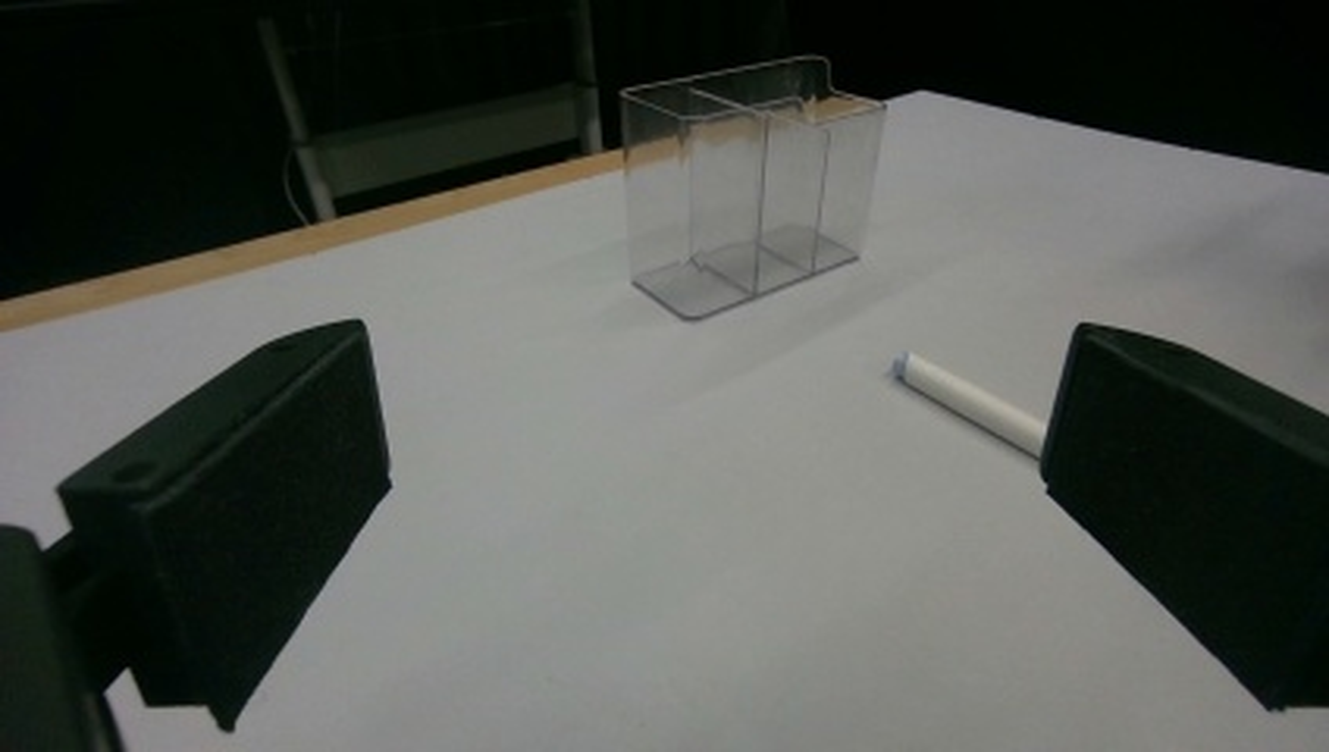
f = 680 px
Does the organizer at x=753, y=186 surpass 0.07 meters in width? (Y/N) Y.
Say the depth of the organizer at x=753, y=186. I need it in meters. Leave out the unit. 0.329
